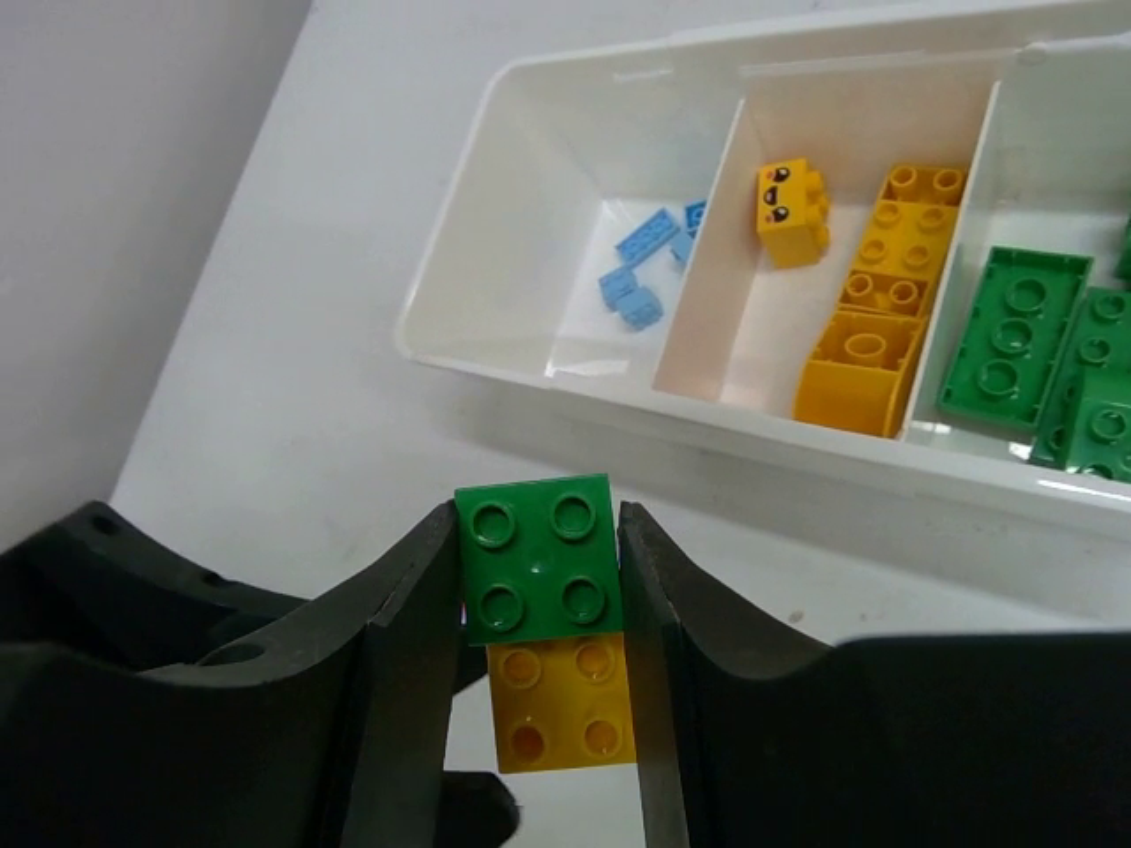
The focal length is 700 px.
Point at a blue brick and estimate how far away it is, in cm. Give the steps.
Pixel: (658, 230)
Edge pixels: (622, 260), (672, 218)
Size in pixels = √((672 − 622)² + (260 − 218)²) = 65 px
Real size ≈ 3.2 cm
Depth = focal length × real size ÷ size in pixels = 700 × 3.2 ÷ 65 = 34.5 cm
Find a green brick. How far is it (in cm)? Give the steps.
Pixel: (536, 539)
Edge pixels: (531, 483), (547, 638)
Size in pixels = √((547 − 531)² + (638 − 483)²) = 156 px
Real size ≈ 3.1 cm
Depth = focal length × real size ÷ size in pixels = 700 × 3.1 ÷ 156 = 13.9 cm
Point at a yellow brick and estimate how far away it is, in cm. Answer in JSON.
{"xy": [559, 689], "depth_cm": 14.8}
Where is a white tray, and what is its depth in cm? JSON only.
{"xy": [1011, 92], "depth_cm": 22.1}
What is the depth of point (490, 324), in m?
0.328
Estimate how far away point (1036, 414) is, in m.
0.230
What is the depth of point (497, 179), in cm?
31.6
